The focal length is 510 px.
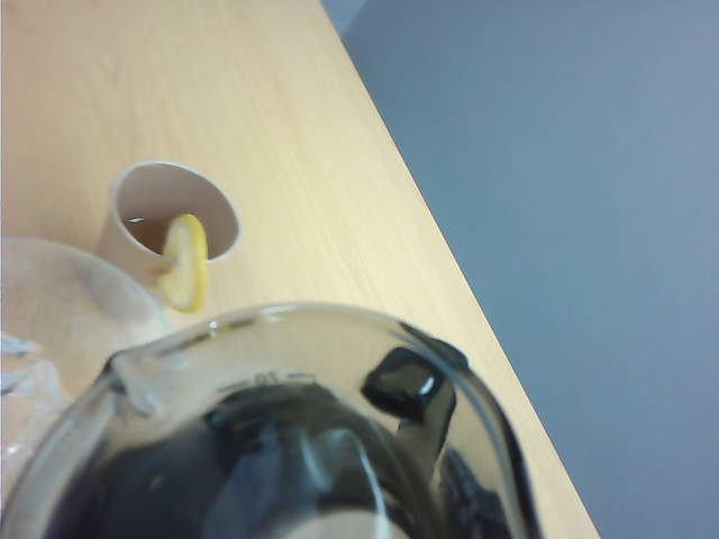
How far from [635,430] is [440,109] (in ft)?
4.38

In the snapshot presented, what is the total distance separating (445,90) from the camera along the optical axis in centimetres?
203.0

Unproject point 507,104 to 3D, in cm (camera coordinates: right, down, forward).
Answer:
(50.5, -58.3, 183.3)

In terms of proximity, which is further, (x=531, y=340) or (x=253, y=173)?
(x=531, y=340)

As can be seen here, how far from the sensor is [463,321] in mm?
597

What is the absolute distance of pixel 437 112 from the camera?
206.2cm

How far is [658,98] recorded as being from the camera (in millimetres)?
1493

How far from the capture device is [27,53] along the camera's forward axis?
0.41 metres

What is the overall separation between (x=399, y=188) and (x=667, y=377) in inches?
49.23

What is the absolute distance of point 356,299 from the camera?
500mm

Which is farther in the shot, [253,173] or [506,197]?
[506,197]

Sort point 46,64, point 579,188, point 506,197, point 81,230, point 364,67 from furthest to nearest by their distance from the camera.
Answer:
point 364,67, point 506,197, point 579,188, point 46,64, point 81,230

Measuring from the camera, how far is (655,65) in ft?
4.91

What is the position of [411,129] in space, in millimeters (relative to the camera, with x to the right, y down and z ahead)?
(194, -585, 2163)

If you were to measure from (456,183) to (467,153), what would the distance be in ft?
0.40

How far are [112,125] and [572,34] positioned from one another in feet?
5.38

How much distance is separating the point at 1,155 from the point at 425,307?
1.313 ft

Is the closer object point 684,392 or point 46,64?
point 46,64

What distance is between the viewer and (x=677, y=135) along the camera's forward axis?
4.808 feet

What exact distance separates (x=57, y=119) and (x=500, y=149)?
166.2 cm

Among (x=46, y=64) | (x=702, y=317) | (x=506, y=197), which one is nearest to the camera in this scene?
(x=46, y=64)

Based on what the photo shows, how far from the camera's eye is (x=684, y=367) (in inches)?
57.81

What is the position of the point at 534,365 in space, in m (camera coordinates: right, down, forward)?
(0.587, 0.341, 1.787)
